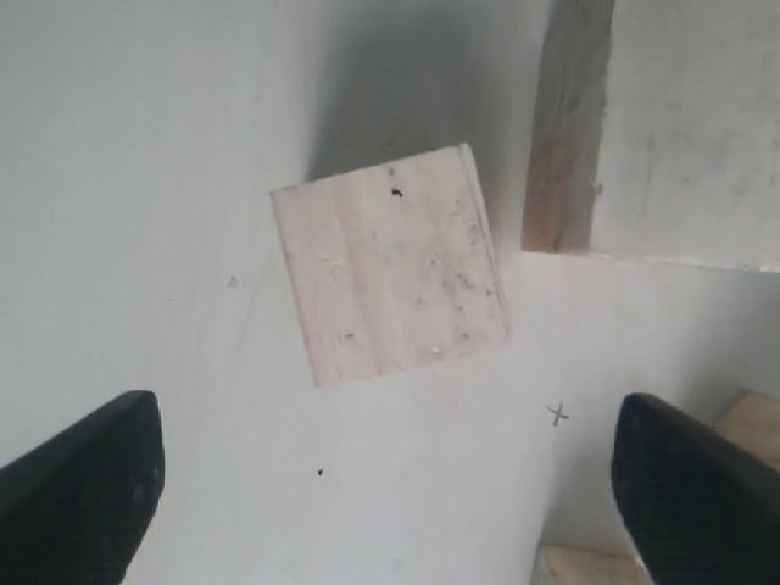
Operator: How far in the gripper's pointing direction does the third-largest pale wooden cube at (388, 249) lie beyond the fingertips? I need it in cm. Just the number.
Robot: 6.1
